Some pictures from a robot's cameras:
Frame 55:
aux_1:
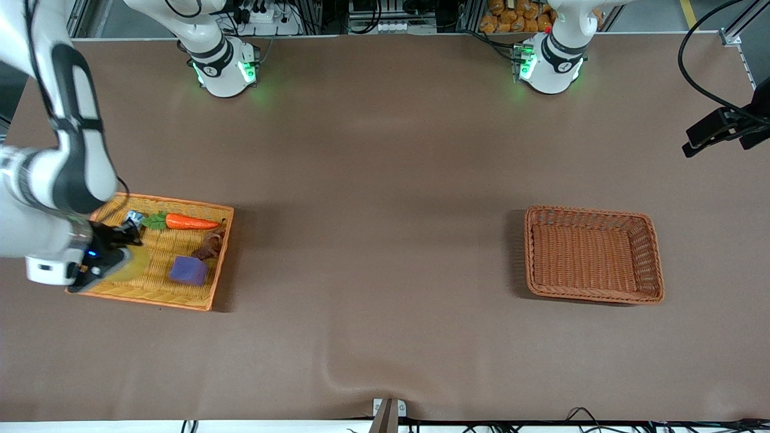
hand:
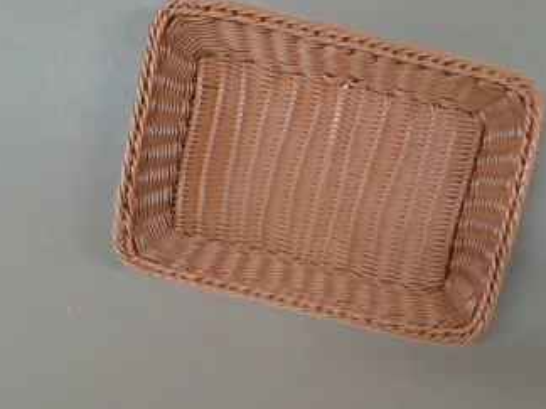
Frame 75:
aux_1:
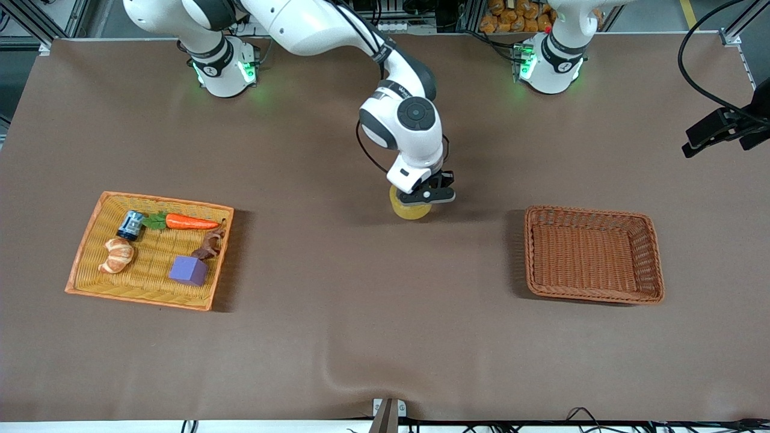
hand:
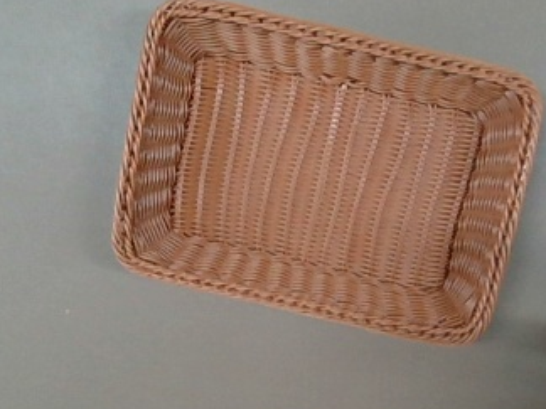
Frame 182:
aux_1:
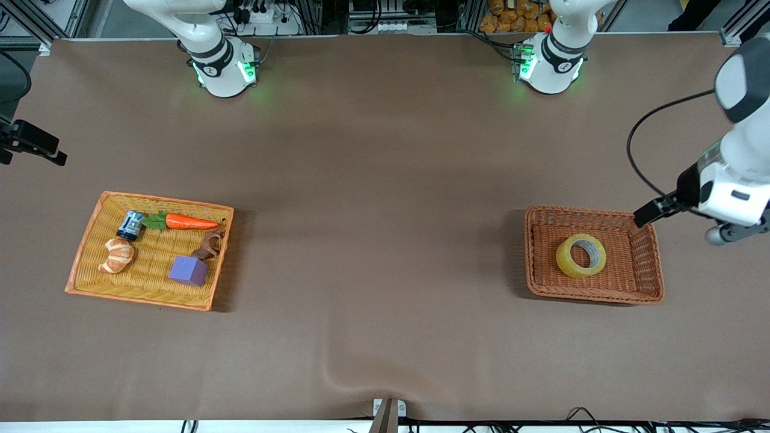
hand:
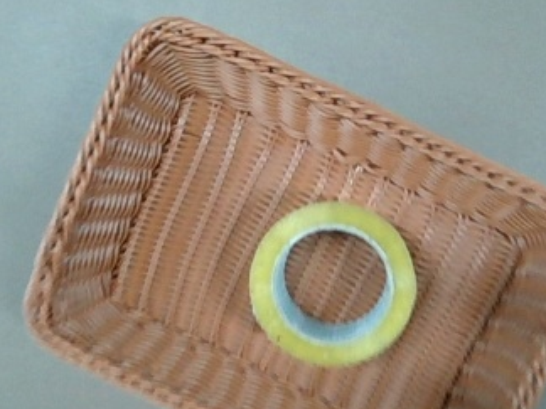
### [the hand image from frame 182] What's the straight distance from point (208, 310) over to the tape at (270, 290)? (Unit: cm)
7.6

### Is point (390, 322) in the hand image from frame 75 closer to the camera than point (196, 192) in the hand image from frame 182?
no

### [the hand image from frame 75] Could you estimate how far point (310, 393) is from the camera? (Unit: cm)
64.4

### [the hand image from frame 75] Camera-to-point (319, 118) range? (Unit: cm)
61.7

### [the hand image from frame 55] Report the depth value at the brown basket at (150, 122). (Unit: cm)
58.3

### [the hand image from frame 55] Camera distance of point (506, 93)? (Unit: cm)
55.2

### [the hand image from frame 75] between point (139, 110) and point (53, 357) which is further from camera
point (53, 357)

